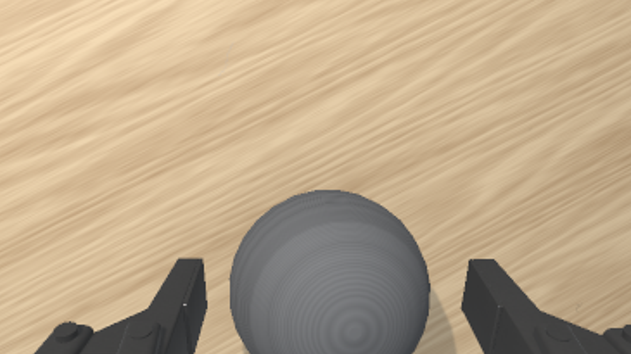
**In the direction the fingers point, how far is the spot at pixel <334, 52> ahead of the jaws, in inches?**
2.1

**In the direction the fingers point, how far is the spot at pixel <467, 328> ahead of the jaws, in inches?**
1.4

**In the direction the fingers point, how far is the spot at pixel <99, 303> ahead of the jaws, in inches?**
0.8

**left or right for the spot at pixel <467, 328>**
right

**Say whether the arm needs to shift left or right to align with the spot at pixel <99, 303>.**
left

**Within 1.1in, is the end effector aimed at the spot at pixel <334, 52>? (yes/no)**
no

